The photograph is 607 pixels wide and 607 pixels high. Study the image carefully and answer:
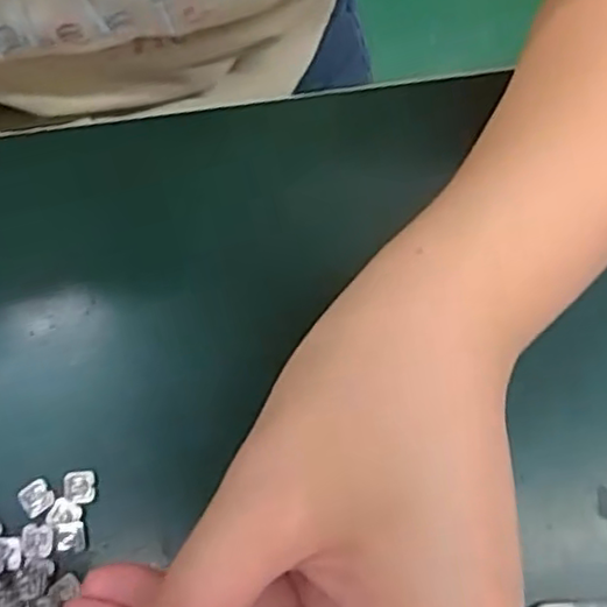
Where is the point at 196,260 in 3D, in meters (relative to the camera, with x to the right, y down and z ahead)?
(-0.056, -0.021, 0.382)

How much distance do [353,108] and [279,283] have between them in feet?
0.328

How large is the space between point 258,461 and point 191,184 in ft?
0.718

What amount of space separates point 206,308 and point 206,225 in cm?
4.8

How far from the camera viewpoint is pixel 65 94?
0.325 metres

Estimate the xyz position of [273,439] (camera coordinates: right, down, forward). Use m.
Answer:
(-0.006, 0.028, 0.148)

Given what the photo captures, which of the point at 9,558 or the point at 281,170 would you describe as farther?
the point at 281,170

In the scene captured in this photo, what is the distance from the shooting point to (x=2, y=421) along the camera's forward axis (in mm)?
376

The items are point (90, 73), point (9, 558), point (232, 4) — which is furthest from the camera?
point (90, 73)

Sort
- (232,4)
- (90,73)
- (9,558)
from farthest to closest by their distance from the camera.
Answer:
1. (90,73)
2. (232,4)
3. (9,558)

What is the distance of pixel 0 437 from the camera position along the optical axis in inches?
14.67

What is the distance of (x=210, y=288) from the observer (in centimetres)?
38.7

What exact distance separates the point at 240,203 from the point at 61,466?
17.1cm

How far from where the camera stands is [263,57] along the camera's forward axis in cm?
37.9

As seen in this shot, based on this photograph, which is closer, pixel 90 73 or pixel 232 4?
pixel 232 4

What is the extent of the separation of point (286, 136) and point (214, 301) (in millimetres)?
105

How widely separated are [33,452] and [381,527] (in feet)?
0.960

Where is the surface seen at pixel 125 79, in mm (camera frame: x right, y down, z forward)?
(-78, -96, 327)

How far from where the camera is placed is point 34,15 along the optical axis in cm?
25.7

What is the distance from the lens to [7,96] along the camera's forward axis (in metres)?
0.318

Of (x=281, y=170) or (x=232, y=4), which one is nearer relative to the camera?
(x=232, y=4)

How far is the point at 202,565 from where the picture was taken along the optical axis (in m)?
0.142

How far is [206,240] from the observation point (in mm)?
370
